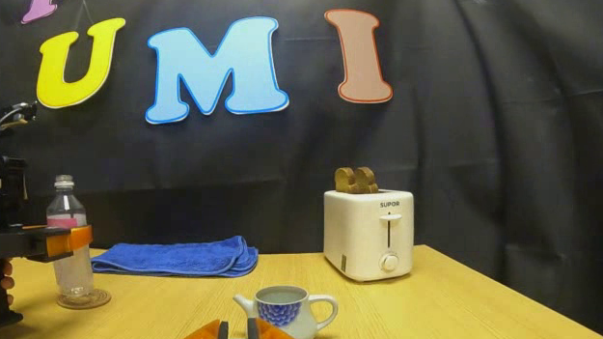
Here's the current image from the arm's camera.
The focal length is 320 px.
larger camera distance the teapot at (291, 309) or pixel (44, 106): pixel (44, 106)
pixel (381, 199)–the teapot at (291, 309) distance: 10.7 in
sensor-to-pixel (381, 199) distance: 19.2 in
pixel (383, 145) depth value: 29.6 in
